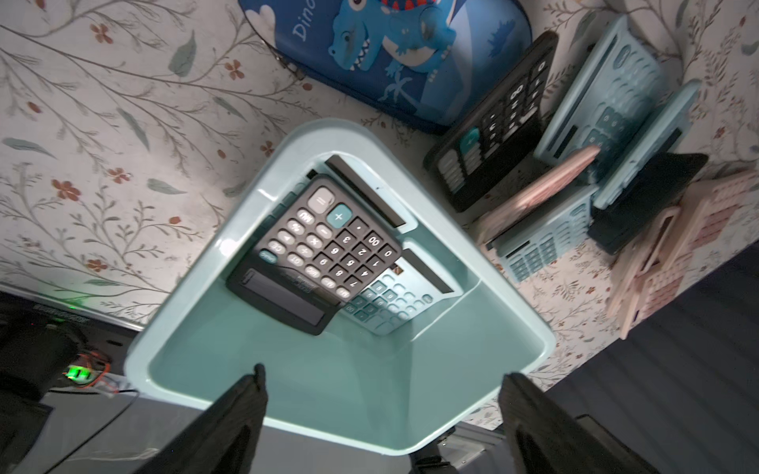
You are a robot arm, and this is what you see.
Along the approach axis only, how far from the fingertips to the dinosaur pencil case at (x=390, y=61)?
Approximately 17.8 centimeters
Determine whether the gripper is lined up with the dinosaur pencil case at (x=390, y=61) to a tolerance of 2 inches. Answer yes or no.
No
